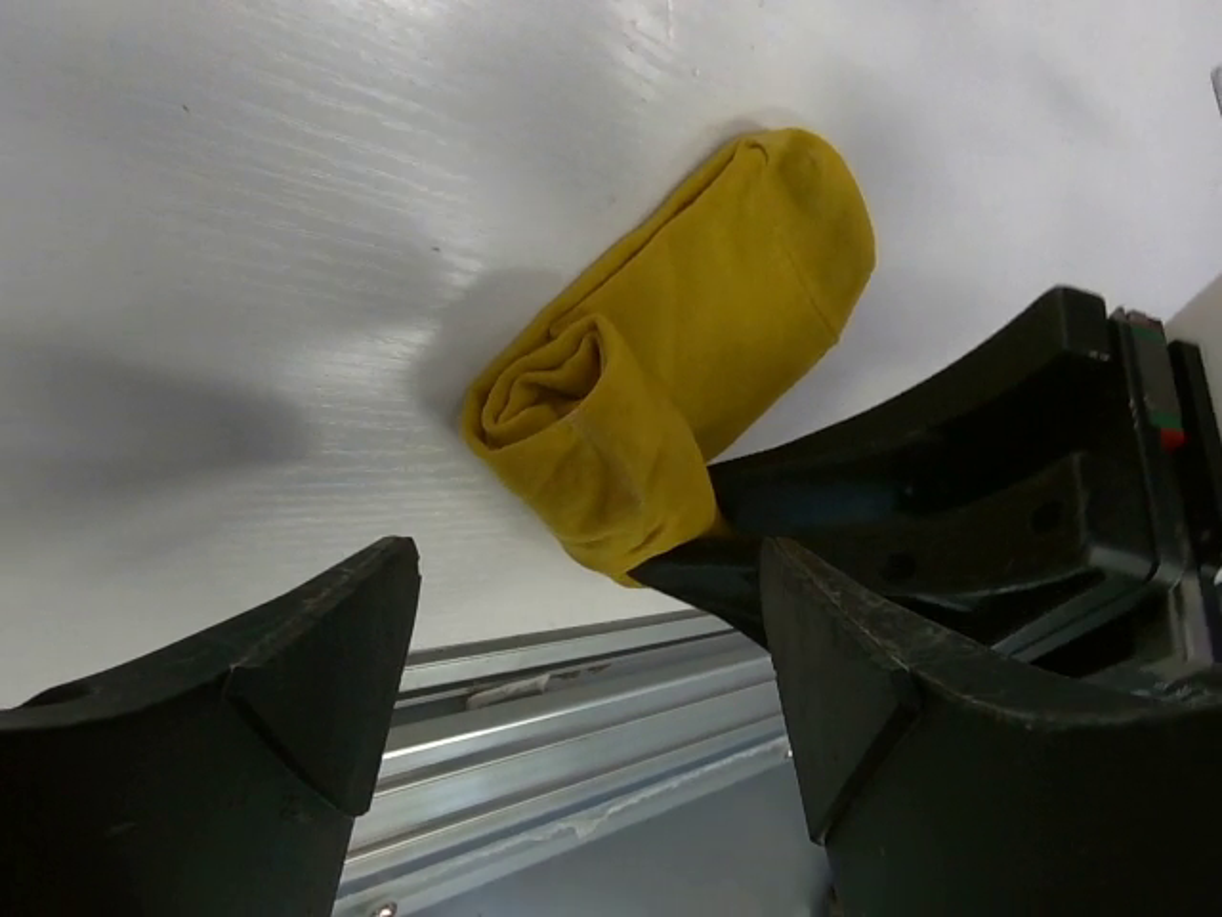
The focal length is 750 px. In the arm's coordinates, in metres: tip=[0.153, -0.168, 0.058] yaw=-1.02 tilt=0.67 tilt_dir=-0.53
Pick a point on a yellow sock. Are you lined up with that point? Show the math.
Yellow sock: at (646, 367)
Where the gripper would land if lowered vertically: (489, 456)
Gap right in the picture ≈ 0.047 m
Gap up in the picture ≈ 0.010 m
Picture right, in the arm's axes = (cos(yaw), sin(yaw)) = (cos(-1.02), sin(-1.02)) = (0.523, -0.852)
Picture up, in the arm's axes = (-sin(yaw), cos(yaw)) = (0.852, 0.523)
Move = gap right · picture right + gap up · picture up = 0.047 · (0.523, -0.852) + 0.010 · (0.852, 0.523) = (0.033, -0.035) m
New position = tip + move = (0.153, -0.168) + (0.033, -0.035) = (0.186, -0.203) m
Length of the move = √(0.033² + (-0.035)²) = 0.048 m
Lined up (within 0.02 m)? 0.048 ≥ 0.02, so no
